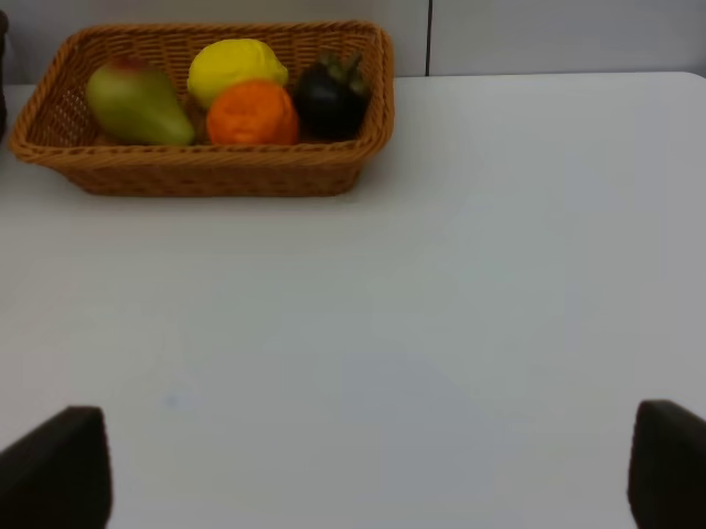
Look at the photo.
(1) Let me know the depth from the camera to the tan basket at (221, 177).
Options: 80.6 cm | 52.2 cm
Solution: 52.2 cm
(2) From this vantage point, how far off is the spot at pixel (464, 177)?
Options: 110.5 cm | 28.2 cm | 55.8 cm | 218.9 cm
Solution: 55.8 cm
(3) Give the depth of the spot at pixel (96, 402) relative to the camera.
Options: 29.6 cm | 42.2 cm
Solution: 42.2 cm
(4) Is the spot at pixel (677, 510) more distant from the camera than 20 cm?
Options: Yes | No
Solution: No
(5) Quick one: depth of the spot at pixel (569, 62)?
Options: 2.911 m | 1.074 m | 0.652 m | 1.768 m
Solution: 0.652 m
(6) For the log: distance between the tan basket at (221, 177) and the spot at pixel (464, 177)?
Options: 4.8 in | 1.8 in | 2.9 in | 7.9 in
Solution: 7.9 in
